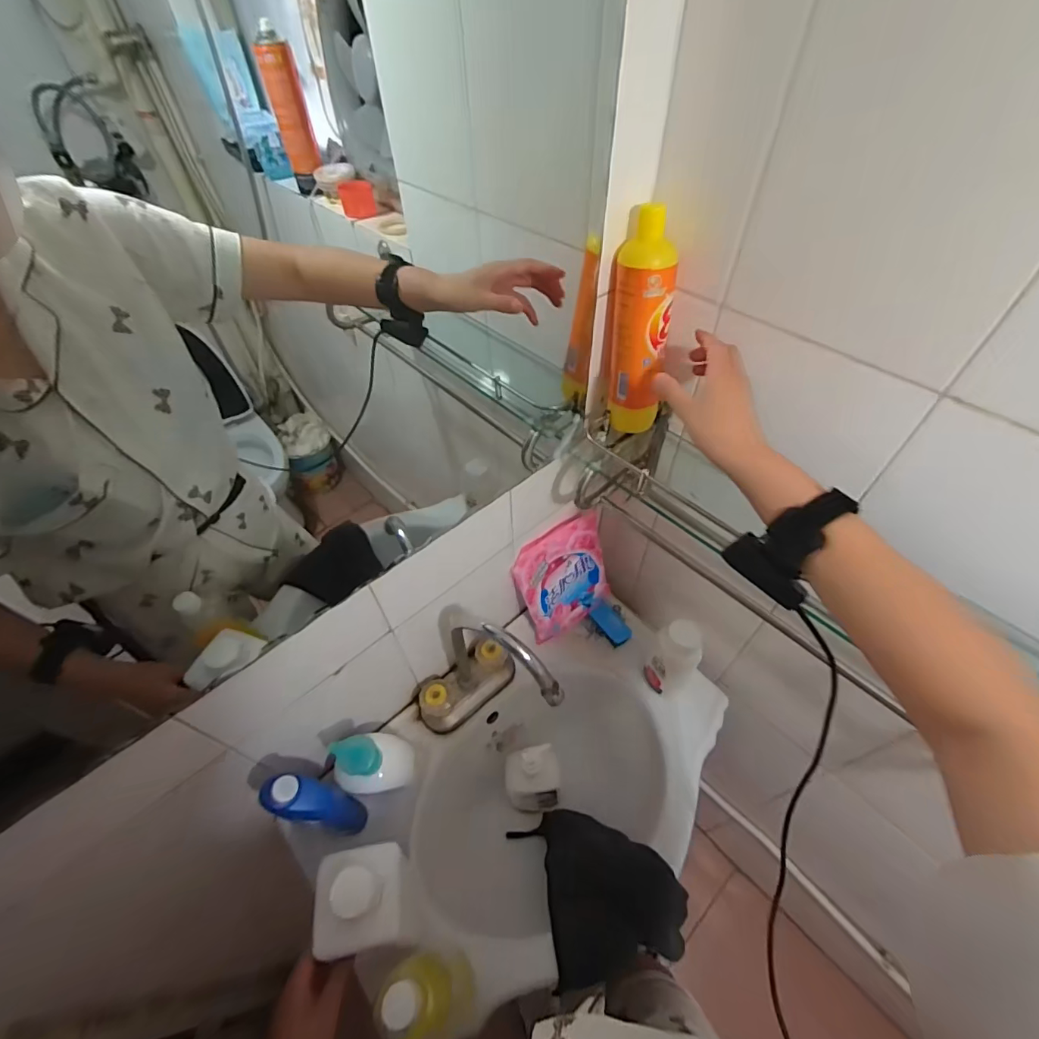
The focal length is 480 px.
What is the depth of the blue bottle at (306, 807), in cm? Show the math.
Opposite edges: (259, 790), (367, 815)
Physical size ≈ 13.2 cm
Size in the image = sqrt((367 - 259)^2 + (815 - 790)^2) = 111 px
Depth = focal length * physical size / size in the image = 480 * 13.2 / 111 = 57.1 cm
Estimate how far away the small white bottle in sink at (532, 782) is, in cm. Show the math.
Opposite edges: (533, 745), (533, 813)
Physical size ≈ 10.6 cm
Size in the image = 813 - 745 = 68 px
Depth = focal length * physical size / size in the image = 480 * 10.6 / 68 = 74.8 cm
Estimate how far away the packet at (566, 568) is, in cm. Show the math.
Opposite edges: (547, 531), (582, 619)
Physical size ≈ 15.5 cm
Size in the image = sqrt((582 - 547)^2 + (619 - 531)^2) = 95 px
Depth = focal length * physical size / size in the image = 480 * 15.5 / 95 = 78.3 cm
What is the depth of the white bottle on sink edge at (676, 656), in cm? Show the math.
Opposite edges: (690, 621), (659, 694)
Physical size ≈ 11.9 cm
Size in the image = sqrt((690 - 659)^2 + (694 - 621)^2) = 79 px
Depth = focal length * physical size / size in the image = 480 * 11.9 / 79 = 72.3 cm
